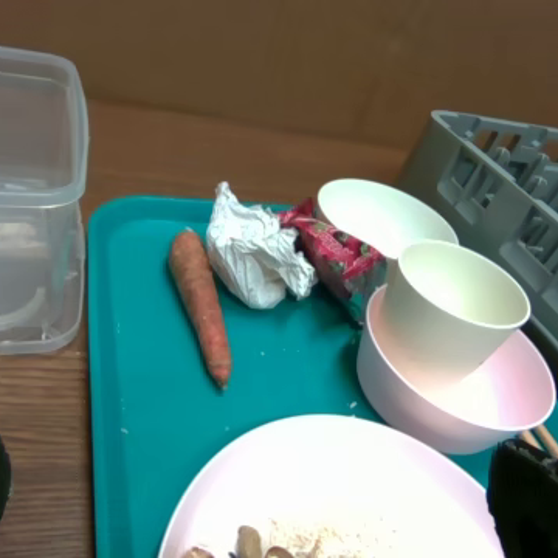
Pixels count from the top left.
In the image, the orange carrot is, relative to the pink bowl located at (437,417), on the left.
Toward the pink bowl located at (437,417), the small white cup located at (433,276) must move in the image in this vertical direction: down.
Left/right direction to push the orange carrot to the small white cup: right.
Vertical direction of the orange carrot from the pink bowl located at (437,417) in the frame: up
